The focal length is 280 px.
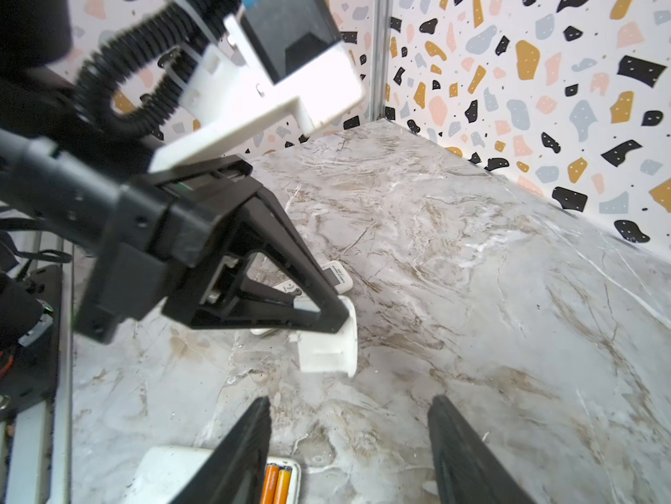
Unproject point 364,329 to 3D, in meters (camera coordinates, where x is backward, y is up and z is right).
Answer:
(-0.334, -0.086, 0.035)

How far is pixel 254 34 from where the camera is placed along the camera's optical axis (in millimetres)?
102

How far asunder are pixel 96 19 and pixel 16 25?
21.46 inches

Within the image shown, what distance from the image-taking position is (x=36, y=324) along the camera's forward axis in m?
0.342

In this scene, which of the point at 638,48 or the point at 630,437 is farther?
the point at 638,48

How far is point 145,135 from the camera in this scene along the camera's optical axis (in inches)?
4.94

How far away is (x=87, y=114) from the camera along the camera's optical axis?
11.0cm

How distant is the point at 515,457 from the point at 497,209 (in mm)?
363

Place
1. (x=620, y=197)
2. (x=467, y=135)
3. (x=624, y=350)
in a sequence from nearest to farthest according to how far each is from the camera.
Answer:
1. (x=624, y=350)
2. (x=620, y=197)
3. (x=467, y=135)

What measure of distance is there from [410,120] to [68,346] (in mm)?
778

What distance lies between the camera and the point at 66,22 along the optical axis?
11.0 cm

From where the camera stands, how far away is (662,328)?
31.6cm

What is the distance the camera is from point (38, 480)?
25.2cm

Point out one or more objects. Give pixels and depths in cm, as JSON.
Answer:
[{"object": "small white battery cover", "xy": [329, 349], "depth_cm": 16.4}]

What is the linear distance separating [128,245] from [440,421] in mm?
111

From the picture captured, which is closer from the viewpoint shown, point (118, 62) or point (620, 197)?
point (118, 62)

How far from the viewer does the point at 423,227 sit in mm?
456

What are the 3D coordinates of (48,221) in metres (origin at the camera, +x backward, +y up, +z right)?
(-0.118, 0.011, -0.113)
